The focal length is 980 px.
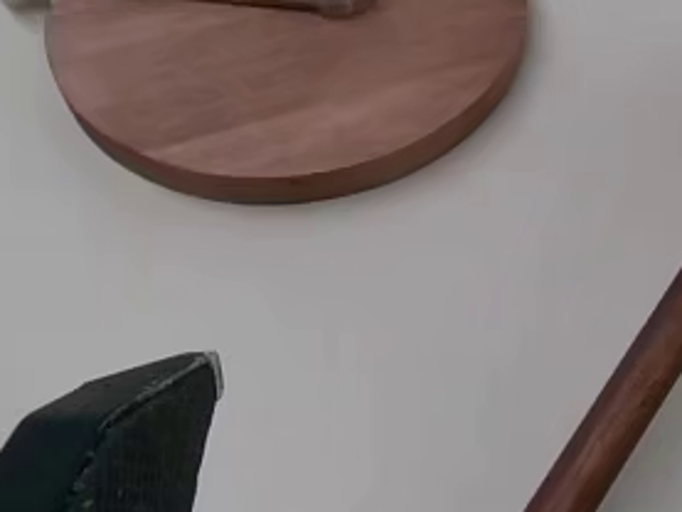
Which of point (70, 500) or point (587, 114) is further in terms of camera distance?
point (587, 114)

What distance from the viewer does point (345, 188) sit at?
0.258 meters

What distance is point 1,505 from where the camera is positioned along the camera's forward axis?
0.228 feet

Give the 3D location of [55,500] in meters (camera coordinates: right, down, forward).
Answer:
(-0.020, 0.017, 0.069)

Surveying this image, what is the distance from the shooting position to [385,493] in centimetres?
20.9

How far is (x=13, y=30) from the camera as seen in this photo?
309 millimetres

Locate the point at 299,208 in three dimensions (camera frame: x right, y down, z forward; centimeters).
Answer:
(-1.0, -1.2, 25.9)

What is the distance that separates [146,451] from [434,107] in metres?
0.192

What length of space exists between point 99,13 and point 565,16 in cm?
13.8

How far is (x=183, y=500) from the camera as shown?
9.4 centimetres

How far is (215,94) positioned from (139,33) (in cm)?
3.5

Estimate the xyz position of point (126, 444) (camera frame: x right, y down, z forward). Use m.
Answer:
(-0.017, 0.015, 0.079)

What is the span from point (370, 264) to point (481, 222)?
0.031 m

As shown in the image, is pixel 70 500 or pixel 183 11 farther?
pixel 183 11

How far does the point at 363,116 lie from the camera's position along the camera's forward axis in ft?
0.862

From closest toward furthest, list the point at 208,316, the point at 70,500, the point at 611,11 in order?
the point at 70,500 → the point at 208,316 → the point at 611,11

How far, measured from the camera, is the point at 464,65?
27.0cm

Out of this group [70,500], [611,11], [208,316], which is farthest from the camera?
[611,11]

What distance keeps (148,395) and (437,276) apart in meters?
0.162

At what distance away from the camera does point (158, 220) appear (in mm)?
261

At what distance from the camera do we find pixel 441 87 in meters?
0.266

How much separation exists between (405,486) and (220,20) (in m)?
0.151
